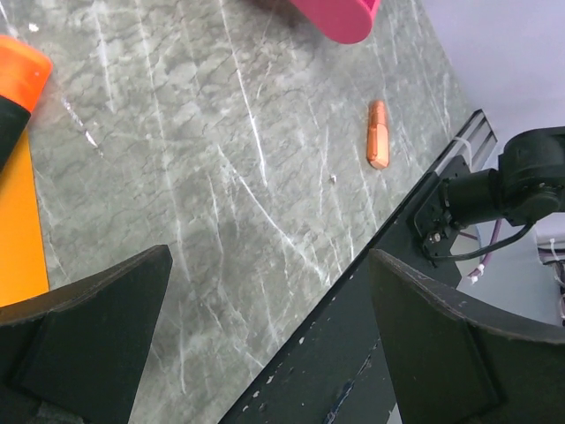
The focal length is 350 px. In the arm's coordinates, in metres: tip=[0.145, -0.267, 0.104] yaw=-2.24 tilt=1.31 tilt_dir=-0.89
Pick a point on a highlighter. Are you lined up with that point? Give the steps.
Highlighter: at (26, 68)
Where the gripper would land, going straight down: (180, 280)
Offset right in the picture ≈ -0.102 m
Offset up in the picture ≈ 0.094 m
Picture right, in the arm's axes = (cos(yaw), sin(yaw)) = (cos(-2.24), sin(-2.24)) = (-0.620, -0.784)
Picture up, in the arm's axes = (-sin(yaw), cos(yaw)) = (0.784, -0.620)
Move = offset right * picture right + offset up * picture up = -0.102 * (-0.620, -0.784) + 0.094 * (0.784, -0.620) = (0.137, 0.022) m
Goal = tip + move = (0.145, -0.267) + (0.137, 0.022) = (0.282, -0.245) m
Length of the move = sqrt(0.137^2 + 0.022^2) = 0.139 m
Lined up (within 0.02 m)? 0.139 >= 0.02, so no
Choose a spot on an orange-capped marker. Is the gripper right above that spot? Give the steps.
Orange-capped marker: at (377, 136)
Where the gripper would land, going straight down: (180, 280)
Offset right in the picture ≈ 0.192 m
Offset up in the picture ≈ 0.173 m
Picture right, in the arm's axes = (cos(yaw), sin(yaw)) = (cos(-2.24), sin(-2.24)) = (-0.620, -0.784)
Picture up, in the arm's axes = (-sin(yaw), cos(yaw)) = (0.784, -0.620)
Move = offset right * picture right + offset up * picture up = 0.192 * (-0.620, -0.784) + 0.173 * (0.784, -0.620) = (0.017, -0.258) m
Goal = tip + move = (0.145, -0.267) + (0.017, -0.258) = (0.162, -0.525) m
Length of the move = sqrt(0.017^2 + (-0.258)^2) = 0.259 m
Lined up (within 0.02 m)? 0.259 >= 0.02, so no
